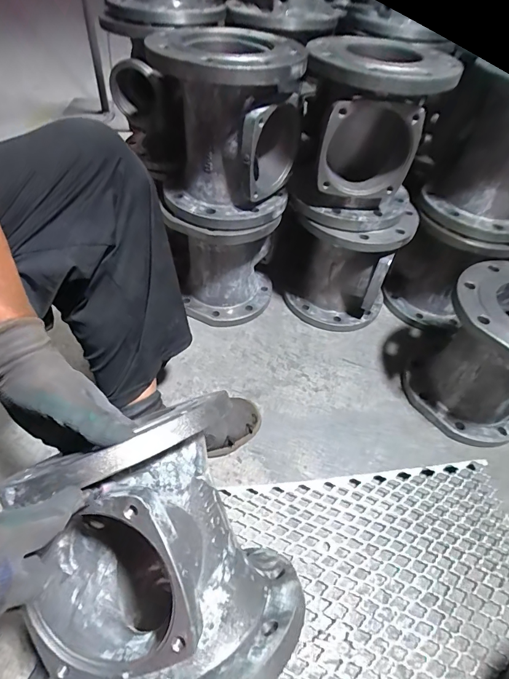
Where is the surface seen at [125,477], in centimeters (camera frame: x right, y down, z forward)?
(-11.8, 12.6, 33.8)

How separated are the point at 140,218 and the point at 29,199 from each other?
0.367 ft

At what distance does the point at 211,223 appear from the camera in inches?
26.32

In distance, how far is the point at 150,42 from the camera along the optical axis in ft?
1.715

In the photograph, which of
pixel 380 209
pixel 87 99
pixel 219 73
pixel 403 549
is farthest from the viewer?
pixel 87 99

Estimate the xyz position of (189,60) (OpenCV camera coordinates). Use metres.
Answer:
(-0.088, -0.377, 0.499)

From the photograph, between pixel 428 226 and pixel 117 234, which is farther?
pixel 428 226

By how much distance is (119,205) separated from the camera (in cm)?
41.1

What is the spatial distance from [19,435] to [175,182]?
59.6 cm

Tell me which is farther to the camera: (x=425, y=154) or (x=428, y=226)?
(x=425, y=154)

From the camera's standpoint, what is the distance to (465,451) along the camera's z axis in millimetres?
678

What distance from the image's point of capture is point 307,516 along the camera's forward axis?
1.951 ft

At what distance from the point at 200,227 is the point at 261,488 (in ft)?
1.537

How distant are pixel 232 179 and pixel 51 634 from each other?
25.29 inches

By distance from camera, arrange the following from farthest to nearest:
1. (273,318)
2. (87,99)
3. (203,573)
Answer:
1. (87,99)
2. (273,318)
3. (203,573)

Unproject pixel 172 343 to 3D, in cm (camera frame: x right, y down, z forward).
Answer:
(-13.0, 0.6, 58.5)

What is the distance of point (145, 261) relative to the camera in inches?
18.28

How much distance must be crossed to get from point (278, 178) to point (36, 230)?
0.482 m

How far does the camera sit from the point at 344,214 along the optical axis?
0.695 metres

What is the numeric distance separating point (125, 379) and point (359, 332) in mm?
554

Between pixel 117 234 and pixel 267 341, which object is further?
pixel 267 341

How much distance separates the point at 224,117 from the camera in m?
0.573

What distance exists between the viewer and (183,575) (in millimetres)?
308
